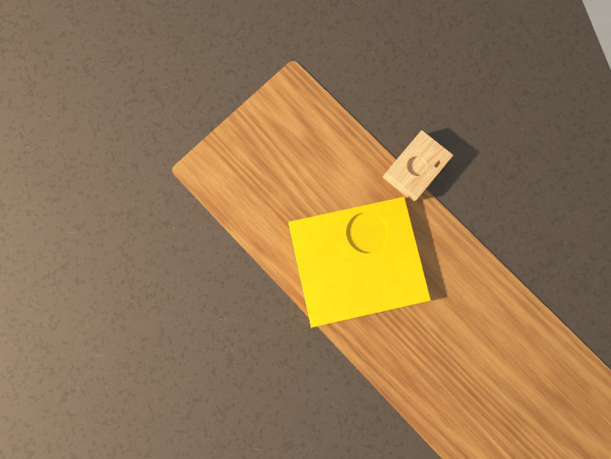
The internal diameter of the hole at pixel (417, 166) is 1.0 in.
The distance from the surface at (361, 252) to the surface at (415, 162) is 5.1 in.
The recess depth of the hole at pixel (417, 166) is 0.2 in.
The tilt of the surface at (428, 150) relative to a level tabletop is 0°.
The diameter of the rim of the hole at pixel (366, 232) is 2.0 in.
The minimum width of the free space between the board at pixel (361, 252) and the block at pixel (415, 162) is 0.2 in.
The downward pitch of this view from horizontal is 82°.
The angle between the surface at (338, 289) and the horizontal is 0°.
